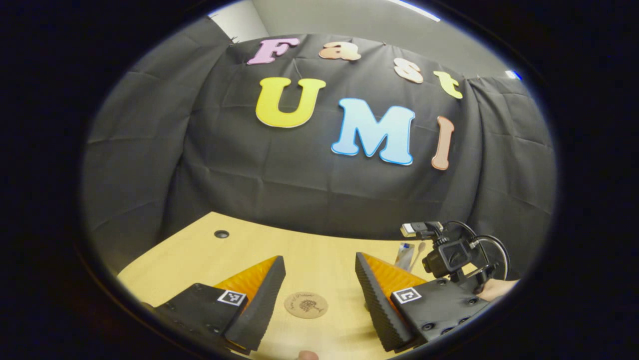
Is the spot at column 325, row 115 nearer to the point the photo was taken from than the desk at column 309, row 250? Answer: no
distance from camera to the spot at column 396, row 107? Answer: 71.0cm
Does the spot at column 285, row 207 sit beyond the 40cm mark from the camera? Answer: yes
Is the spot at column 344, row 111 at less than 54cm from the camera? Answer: no
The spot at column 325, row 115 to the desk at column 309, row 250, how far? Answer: 70.4cm
